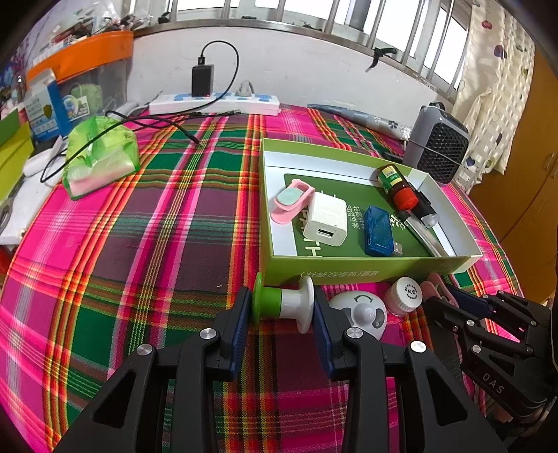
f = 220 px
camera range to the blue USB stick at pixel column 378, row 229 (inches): 6.9
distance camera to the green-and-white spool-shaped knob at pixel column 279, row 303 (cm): 10.7
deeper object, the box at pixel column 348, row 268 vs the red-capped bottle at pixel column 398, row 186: red-capped bottle
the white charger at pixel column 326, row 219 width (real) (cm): 3.3
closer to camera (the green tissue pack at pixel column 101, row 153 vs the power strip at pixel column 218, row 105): green tissue pack
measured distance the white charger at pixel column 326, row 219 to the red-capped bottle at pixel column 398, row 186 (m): 0.122
